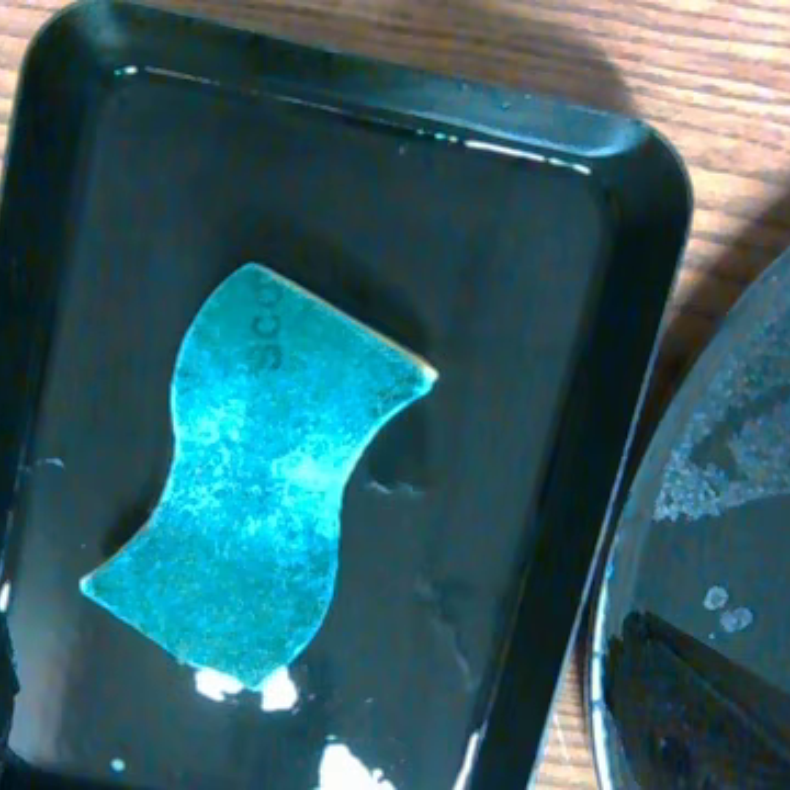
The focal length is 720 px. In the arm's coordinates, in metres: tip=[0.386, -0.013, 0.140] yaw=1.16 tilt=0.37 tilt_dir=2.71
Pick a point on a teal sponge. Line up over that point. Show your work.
Teal sponge: pixel (260, 470)
Spot straight below the gripper: (306, 477)
Error right in the image ≈ -0.014 m
Error up in the image ≈ 0.002 m
Image right, in the arm's axes = (cos(yaw), sin(yaw)) = (cos(1.16), sin(1.16)) = (0.399, 0.917)
Image up, in the arm's axes = (-sin(yaw), cos(yaw)) = (-0.917, 0.399)
Move = error right × image right + error up × image up = -0.014 × (0.399, 0.917) + 0.002 × (-0.917, 0.399) = (-0.007, -0.012) m
Goal = tip + move = (0.386, -0.013) + (-0.007, -0.012) = (0.379, -0.025) m
Distance to move = √((-0.007)² + (-0.012)²) = 0.014 m
Lined up already (within 0.02 m)? 0.014 < 0.02, so yes
